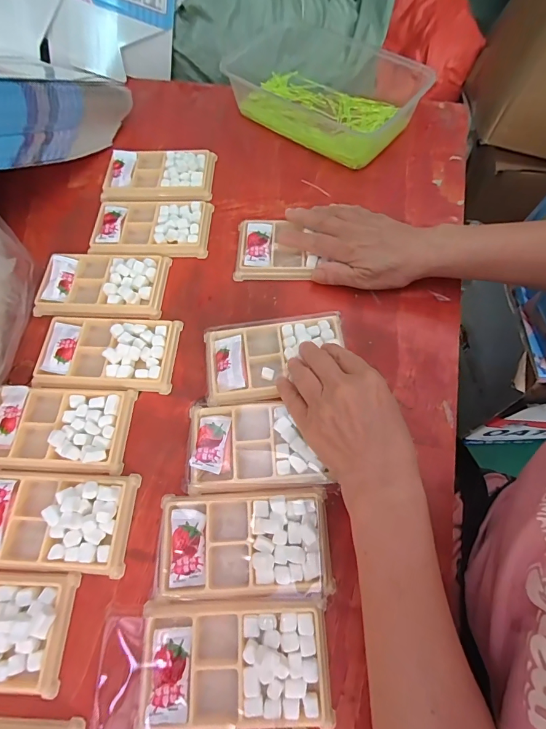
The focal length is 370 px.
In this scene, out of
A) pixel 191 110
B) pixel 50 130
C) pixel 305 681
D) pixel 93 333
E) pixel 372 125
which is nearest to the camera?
pixel 305 681

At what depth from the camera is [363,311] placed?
0.384 metres

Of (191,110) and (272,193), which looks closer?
(272,193)

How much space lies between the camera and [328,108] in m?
0.518

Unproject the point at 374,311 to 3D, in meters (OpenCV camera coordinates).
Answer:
(0.105, -0.053, 0.383)

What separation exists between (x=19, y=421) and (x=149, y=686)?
245mm

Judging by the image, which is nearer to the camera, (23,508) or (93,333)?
(23,508)

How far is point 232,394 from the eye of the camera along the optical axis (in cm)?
34.2

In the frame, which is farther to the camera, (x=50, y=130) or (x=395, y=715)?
(x=50, y=130)

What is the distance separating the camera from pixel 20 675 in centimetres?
25.2

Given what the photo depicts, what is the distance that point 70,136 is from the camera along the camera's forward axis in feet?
1.528

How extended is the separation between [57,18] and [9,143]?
0.882ft

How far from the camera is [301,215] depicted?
0.413 meters

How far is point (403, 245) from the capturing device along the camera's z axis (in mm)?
362

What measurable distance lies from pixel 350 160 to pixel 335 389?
0.330 metres

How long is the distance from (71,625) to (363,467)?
25.5 cm

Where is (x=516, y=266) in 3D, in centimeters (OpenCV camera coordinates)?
(22.1, -8.8, 33.7)

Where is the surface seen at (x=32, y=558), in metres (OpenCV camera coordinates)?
(-0.198, 0.161, 0.295)

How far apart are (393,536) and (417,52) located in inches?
40.81

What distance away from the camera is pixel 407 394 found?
0.342m

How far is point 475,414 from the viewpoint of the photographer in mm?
845

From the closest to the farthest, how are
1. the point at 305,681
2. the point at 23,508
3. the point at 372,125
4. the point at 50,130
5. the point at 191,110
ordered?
the point at 305,681 → the point at 23,508 → the point at 50,130 → the point at 372,125 → the point at 191,110

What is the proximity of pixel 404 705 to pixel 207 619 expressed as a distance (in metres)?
0.142
